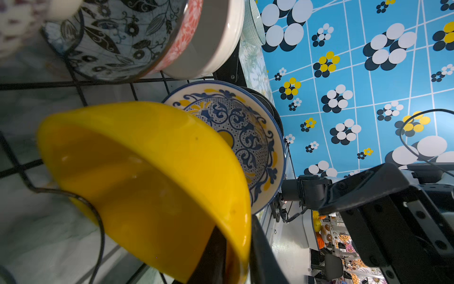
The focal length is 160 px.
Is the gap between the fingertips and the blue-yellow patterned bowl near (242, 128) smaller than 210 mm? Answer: Yes
